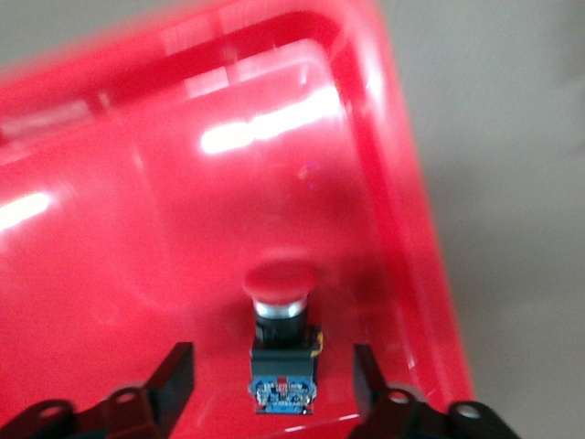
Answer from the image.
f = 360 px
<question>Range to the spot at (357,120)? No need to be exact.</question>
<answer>18 cm</answer>
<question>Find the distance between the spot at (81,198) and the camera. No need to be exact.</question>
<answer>20 cm</answer>
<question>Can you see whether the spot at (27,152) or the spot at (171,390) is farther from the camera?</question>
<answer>the spot at (27,152)</answer>
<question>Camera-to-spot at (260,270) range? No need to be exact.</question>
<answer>20 cm</answer>
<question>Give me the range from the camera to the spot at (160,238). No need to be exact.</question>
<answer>20 cm</answer>
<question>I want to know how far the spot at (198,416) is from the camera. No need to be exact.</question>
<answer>22 cm</answer>
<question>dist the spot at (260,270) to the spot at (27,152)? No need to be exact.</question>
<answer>15 cm</answer>
